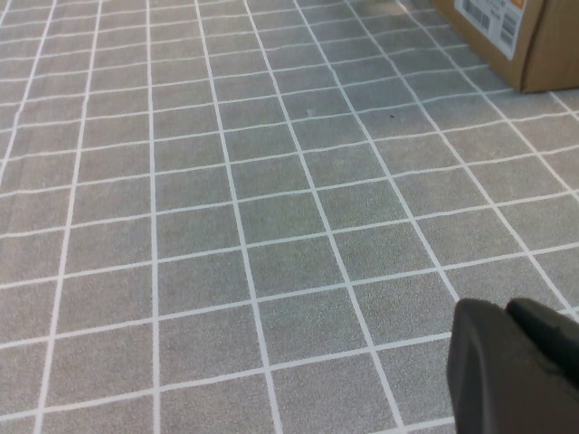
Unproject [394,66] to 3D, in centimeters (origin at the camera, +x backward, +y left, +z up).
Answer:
(-44.1, -8.7, 13.1)

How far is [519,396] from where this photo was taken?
0.232 ft

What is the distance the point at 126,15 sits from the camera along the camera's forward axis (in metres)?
0.539

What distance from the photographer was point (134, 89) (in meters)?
0.434

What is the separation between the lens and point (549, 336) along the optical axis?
0.093 m

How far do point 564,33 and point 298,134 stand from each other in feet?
0.613

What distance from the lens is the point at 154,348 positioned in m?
0.256

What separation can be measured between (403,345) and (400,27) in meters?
0.339

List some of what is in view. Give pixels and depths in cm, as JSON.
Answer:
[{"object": "shoe box", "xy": [516, 35], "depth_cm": 38.4}]

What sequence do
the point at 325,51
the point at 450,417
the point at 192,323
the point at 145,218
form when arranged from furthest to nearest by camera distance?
the point at 325,51 → the point at 145,218 → the point at 192,323 → the point at 450,417

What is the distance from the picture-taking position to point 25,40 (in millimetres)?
507

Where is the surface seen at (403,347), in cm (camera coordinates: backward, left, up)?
(-25.0, -5.3, -5.4)

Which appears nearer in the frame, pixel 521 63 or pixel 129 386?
pixel 129 386

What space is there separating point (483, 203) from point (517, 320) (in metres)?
0.232

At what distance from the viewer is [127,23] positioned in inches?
20.64

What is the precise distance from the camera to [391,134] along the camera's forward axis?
1.226 feet

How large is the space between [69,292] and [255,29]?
0.319m

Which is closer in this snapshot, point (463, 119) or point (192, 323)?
point (192, 323)
